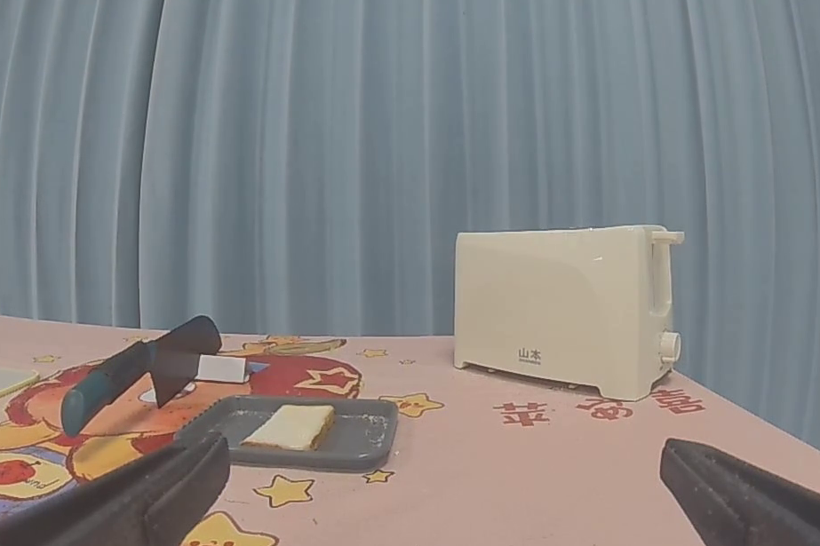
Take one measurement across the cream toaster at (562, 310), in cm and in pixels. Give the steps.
Physical size ≈ 23.5 cm
Opposite edges: (454, 308), (673, 314)
Size in pixels = √((673 − 454)² + (314 − 308)²) = 219 px
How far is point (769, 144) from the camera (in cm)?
123.2
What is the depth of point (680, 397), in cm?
38.7
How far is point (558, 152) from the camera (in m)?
1.24
